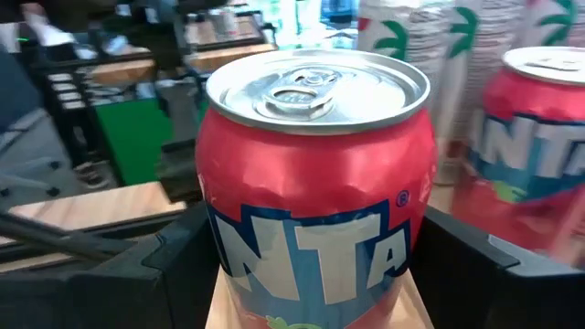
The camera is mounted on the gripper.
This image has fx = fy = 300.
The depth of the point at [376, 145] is 6.1 centimetres.
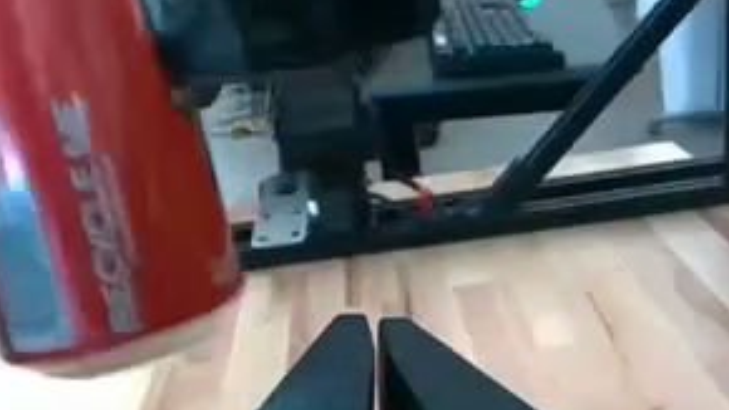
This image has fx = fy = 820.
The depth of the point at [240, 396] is 55.7 centimetres.
